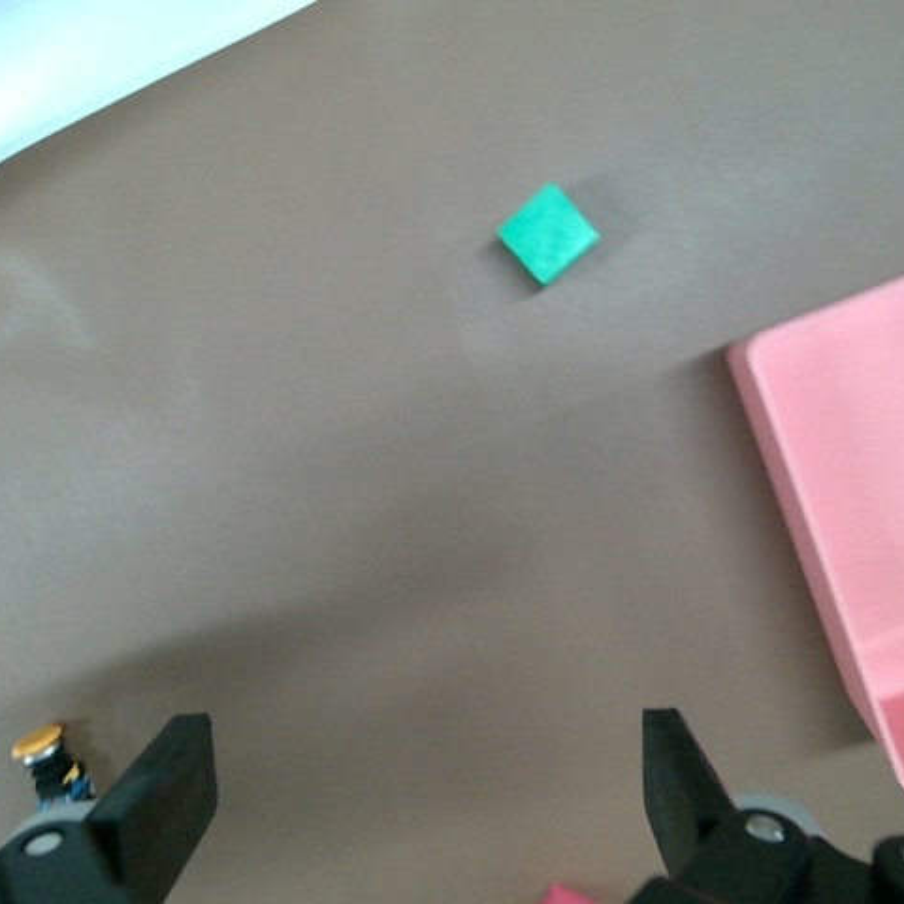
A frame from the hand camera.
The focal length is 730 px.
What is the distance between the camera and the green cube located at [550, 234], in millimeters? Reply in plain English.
In camera coordinates, the green cube located at [550, 234] has a depth of 486 mm.
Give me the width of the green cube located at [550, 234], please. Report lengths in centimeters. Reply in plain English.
A grasp on the green cube located at [550, 234] requires a jaw opening of about 5 cm.
